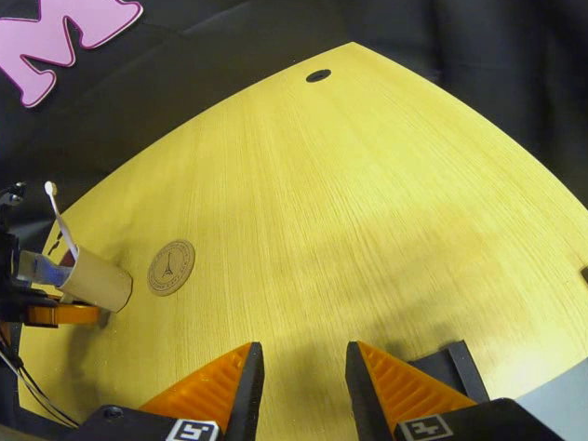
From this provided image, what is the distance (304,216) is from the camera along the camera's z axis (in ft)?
1.088

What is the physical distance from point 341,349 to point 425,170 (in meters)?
0.216

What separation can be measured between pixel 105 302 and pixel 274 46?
0.658 m

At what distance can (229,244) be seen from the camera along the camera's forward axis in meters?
0.361

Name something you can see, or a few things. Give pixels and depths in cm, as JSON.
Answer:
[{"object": "cup", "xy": [97, 285], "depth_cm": 34.6}, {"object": "yellow wooden desktop", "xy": [343, 229], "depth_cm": 29.6}, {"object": "coaster", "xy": [171, 267], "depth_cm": 38.8}]

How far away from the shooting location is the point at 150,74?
536 millimetres

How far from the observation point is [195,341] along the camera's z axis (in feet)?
0.967

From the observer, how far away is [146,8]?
390 mm

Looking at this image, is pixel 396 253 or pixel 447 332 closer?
pixel 447 332

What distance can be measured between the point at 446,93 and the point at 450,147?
0.422 ft

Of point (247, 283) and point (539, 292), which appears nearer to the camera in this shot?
point (539, 292)

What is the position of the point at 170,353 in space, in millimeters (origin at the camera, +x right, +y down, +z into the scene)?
(-145, 178, 299)

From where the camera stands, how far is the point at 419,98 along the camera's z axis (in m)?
0.363

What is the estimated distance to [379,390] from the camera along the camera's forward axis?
0.095 metres

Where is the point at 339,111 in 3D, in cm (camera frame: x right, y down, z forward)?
(6.9, -18.9, 42.5)

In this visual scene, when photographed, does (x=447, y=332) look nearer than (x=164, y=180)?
Yes

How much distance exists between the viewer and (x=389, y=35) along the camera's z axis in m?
0.524

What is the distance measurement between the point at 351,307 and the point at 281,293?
0.244ft
